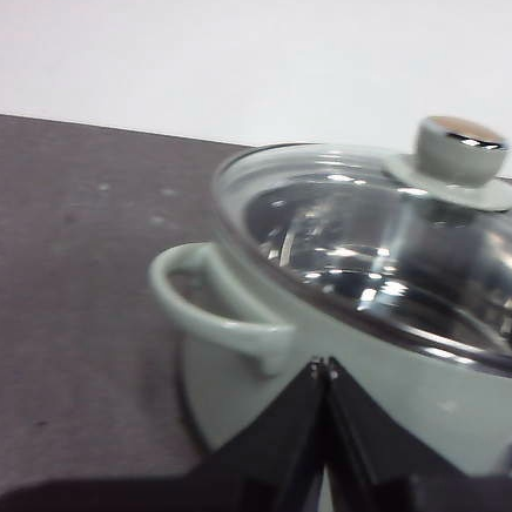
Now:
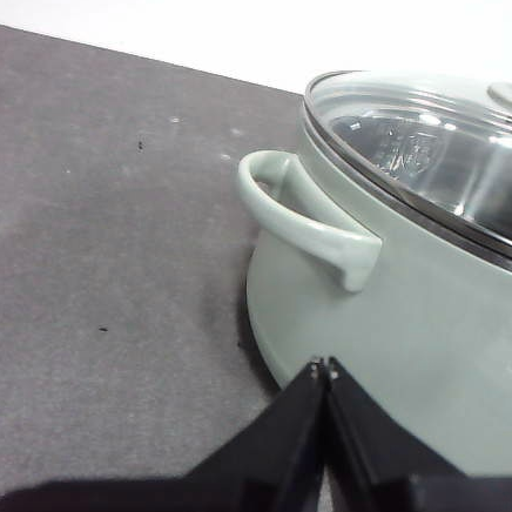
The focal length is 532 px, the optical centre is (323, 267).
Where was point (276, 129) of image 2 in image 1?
[208, 184]
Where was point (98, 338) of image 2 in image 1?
[37, 434]
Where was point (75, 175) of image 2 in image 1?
[4, 261]
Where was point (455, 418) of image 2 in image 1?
hidden
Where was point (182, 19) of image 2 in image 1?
[105, 82]
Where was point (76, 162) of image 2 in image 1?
[4, 246]
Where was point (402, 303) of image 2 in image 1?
hidden
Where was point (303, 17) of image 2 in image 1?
[225, 70]
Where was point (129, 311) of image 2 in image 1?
[67, 401]
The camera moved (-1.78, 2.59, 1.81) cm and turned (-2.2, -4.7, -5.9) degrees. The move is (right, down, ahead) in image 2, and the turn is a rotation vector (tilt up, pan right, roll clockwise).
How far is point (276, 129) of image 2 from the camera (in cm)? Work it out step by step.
In image 1: (208, 184)
Lens distortion: small
With the camera's turn undone = (208, 184) rotated by (2.2, 4.7, 5.9) degrees = (262, 155)
Parallax in y = 155 − 129 = 26 px
Pixels from centre = 155 − 267 = -112 px
Depth = (focal length × move down − pixels from centre × move ahead) ÷ parallax = (532 × 2.59 − (-112) × 1.81) ÷ 26 = (1377.88 − (-202.72)) ÷ 26 = 1580.6 ÷ 26 = 60.8 cm
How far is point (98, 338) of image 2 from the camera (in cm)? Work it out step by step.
In image 1: (37, 434)
Lens distortion: small
With the camera's turn undone = (37, 434) rotated by (2.2, 4.7, 5.9) degrees = (80, 379)
Parallax in y = 379 − 338 = 41 px
Pixels from centre = 379 − 267 = 112 px
Depth = (focal length × move down − pixels from centre × move ahead) ÷ parallax = (532 × 2.59 − 112 × 1.81) ÷ 41 = (1377.88 − 202.72) ÷ 41 = 1175.16 ÷ 41 = 28.7 cm
